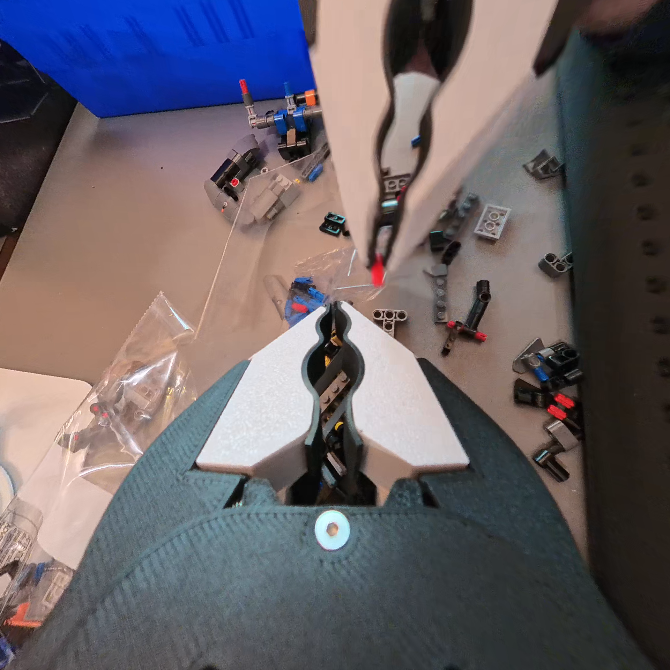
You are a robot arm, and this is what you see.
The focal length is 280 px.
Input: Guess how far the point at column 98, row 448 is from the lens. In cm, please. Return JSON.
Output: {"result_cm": 17.3}
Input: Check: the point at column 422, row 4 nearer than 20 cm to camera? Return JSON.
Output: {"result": true}
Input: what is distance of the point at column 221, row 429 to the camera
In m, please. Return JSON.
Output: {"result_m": 0.071}
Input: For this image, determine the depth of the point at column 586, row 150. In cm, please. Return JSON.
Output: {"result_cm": 17.9}
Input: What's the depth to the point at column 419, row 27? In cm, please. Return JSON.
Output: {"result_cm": 10.1}
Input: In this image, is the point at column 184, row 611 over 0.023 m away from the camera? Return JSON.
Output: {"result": true}
